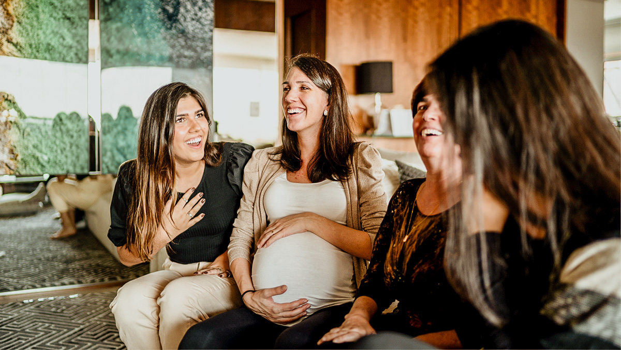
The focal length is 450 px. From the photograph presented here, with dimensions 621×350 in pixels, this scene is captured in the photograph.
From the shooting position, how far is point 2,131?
110 inches

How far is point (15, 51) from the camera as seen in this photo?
280 centimetres

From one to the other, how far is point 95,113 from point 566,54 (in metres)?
2.97

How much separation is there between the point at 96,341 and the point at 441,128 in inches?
76.9

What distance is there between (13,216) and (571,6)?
18.4 ft

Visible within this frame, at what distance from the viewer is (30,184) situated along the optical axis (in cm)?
292

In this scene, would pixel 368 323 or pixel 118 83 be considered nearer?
pixel 368 323

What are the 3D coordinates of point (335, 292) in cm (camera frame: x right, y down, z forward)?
(8, 37, 145)

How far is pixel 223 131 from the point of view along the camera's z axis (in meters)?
3.54

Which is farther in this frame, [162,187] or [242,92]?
[242,92]

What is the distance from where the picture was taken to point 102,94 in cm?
305

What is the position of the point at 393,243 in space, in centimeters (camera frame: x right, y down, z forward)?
(22, 18, 120)

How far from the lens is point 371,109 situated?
14.1 feet

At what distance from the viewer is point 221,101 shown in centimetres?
350

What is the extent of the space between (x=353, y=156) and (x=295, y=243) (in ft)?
1.29

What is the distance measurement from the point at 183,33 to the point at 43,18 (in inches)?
34.5

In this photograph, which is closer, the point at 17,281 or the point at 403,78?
the point at 17,281

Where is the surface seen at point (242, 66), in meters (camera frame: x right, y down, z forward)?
(-0.52, -0.84, 3.54)

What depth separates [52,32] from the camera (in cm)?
288

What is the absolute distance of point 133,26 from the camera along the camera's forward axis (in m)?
3.12

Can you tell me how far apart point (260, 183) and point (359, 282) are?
0.51 meters

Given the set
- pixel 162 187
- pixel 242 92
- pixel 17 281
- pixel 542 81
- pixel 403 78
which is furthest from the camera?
pixel 403 78

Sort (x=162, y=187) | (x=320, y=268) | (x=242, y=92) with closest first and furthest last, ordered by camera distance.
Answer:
(x=320, y=268)
(x=162, y=187)
(x=242, y=92)
